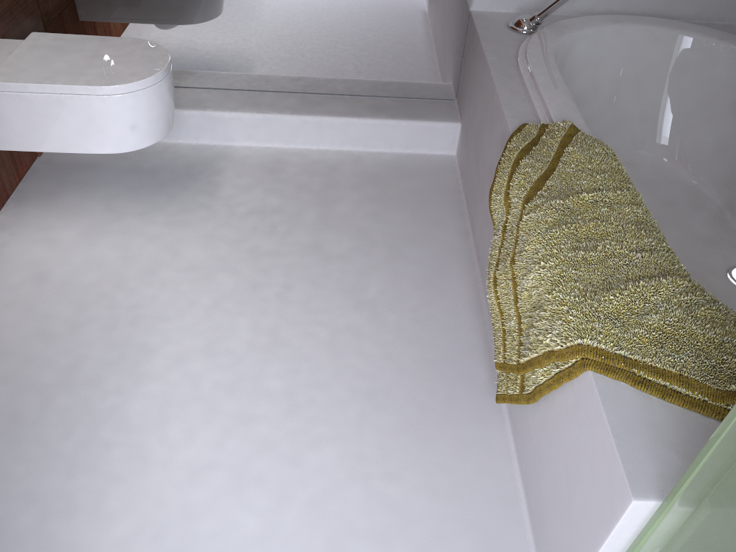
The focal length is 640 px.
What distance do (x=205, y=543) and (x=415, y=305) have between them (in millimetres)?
807

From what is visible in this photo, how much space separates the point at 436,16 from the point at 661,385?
1574mm

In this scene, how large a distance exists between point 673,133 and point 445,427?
4.51ft

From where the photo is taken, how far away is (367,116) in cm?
224

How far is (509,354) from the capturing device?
1328 mm

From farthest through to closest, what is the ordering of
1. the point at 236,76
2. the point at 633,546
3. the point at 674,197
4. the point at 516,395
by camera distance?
the point at 236,76
the point at 674,197
the point at 516,395
the point at 633,546

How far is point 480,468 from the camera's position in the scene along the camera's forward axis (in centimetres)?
138

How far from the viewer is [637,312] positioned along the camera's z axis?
41.4 inches

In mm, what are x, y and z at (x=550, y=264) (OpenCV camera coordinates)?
(337, -21, 1174)

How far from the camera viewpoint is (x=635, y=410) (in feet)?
3.16

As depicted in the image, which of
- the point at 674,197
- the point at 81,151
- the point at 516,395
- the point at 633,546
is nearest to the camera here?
the point at 633,546

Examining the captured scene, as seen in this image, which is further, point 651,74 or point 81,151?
point 651,74

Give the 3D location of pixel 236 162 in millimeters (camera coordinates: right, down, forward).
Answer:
(-455, -392, 2209)

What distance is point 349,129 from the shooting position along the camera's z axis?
7.39ft

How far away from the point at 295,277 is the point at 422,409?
0.55 metres

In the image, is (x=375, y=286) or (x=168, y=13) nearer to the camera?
(x=375, y=286)

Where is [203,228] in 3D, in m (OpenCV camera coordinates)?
(-0.50, -0.14, 1.93)

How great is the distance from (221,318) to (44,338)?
43 centimetres

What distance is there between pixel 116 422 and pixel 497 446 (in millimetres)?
852

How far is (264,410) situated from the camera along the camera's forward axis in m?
1.46

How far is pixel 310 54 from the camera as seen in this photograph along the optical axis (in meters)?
2.23

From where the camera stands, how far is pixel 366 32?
218 centimetres

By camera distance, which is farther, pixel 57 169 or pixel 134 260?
pixel 57 169
